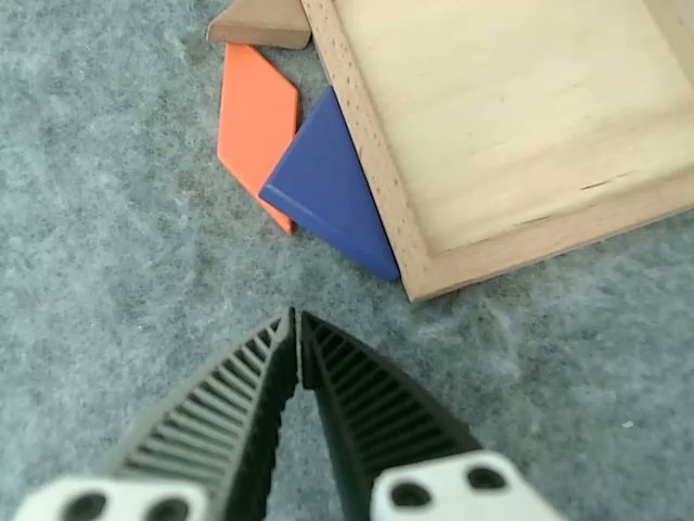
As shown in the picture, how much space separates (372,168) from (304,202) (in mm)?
21

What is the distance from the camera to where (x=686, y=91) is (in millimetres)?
138

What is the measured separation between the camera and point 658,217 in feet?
0.436

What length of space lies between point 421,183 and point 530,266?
0.038 m

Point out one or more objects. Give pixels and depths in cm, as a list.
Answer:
- blue triangle (325, 185): 13.5 cm
- wood-coloured triangle (259, 22): 15.2 cm

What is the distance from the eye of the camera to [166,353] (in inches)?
5.44

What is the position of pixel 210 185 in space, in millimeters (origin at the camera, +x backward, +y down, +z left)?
(-146, -21, 37)

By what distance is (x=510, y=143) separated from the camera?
14.1 cm

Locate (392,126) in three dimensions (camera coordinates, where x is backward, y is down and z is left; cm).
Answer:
(-14.3, -3.8, -1.6)

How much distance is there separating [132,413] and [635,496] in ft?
0.446

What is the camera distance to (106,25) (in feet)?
0.525

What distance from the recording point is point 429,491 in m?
0.070

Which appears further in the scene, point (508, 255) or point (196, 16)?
point (196, 16)

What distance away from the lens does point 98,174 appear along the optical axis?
148 mm

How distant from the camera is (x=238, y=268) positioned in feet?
0.462

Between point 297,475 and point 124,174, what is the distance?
0.327 feet
